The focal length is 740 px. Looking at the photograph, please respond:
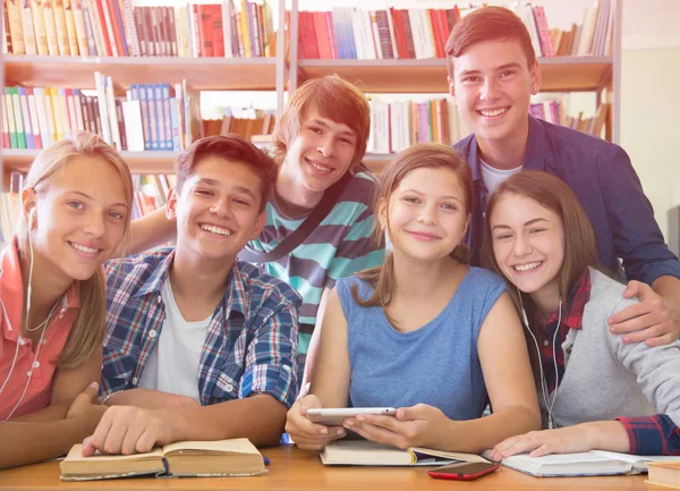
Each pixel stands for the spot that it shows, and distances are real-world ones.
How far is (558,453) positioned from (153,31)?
2.95m

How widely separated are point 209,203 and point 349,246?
546 millimetres

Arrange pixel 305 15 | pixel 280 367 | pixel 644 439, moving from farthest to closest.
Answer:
pixel 305 15
pixel 280 367
pixel 644 439

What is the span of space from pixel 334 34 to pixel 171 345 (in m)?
2.22

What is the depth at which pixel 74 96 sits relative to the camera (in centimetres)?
358

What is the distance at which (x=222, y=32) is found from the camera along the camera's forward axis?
3.51 metres

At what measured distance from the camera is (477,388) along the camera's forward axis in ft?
5.28

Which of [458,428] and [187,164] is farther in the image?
[187,164]

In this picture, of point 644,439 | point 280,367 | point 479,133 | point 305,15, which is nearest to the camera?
point 644,439

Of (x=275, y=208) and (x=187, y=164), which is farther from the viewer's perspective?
(x=275, y=208)

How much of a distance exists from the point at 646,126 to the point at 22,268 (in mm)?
6147

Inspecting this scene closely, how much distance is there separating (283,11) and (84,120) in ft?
3.63

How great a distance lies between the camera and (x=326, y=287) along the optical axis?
214 cm

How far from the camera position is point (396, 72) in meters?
3.54

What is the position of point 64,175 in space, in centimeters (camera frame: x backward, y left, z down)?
(-151, 56, -14)

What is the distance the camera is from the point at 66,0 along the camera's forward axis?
11.7 feet

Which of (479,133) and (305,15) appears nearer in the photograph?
(479,133)

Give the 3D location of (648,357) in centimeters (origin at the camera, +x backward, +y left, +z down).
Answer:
(-147, -61, 22)

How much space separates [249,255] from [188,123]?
1.53m

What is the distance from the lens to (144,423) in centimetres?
120

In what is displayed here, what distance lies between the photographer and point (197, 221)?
5.63 ft

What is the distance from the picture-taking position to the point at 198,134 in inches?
143

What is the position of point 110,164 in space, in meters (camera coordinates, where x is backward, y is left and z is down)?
(-1.56, 0.48, -0.17)
